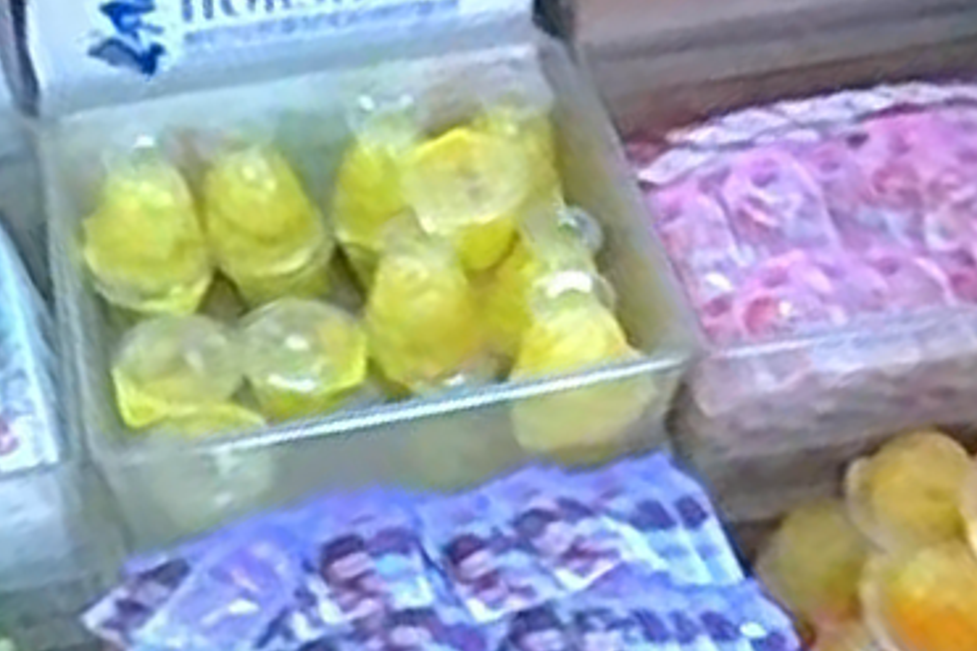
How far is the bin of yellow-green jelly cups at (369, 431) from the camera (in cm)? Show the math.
Opposite edges: (66, 358), (660, 240)
Physical size ~ 33.1 cm
Apparent size = sqrt((660 - 66)**2 + (358 - 240)**2) = 606 px
Focal length ~ 1890 px
Distance = focal length * physical size / apparent size = 1890 * 33.1 / 606 = 103.2 cm
